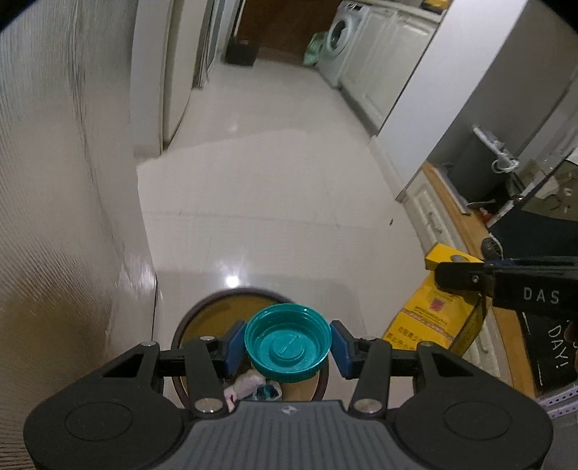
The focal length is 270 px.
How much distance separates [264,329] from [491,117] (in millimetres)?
1206

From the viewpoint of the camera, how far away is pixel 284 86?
163.6cm

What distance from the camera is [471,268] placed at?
0.151m

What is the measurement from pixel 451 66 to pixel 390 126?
0.508 m

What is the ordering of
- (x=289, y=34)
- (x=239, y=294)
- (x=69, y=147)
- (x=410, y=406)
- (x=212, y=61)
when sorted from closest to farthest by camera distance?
(x=410, y=406), (x=69, y=147), (x=239, y=294), (x=212, y=61), (x=289, y=34)

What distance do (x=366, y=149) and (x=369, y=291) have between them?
0.936 m

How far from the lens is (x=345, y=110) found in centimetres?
166.6

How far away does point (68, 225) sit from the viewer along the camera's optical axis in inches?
6.36

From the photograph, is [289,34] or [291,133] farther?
[289,34]

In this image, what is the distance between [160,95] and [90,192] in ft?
2.521

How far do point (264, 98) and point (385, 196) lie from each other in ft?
3.099

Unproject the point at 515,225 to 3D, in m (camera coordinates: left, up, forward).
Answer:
(-0.772, 0.128, 0.667)

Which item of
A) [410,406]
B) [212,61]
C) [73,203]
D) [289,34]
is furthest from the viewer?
[289,34]

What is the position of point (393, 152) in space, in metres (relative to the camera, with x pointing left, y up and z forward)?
(-0.533, 0.562, 1.217)

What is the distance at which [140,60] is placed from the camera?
573 mm

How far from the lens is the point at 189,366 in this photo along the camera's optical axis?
8.0cm

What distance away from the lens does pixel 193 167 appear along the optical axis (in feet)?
3.062

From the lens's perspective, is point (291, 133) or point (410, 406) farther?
point (291, 133)

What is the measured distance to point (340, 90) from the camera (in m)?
1.864

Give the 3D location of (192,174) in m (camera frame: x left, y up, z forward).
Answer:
(0.353, 0.329, 0.912)

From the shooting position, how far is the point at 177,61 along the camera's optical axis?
690mm

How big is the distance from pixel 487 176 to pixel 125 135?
111.6 centimetres

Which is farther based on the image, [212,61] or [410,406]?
[212,61]
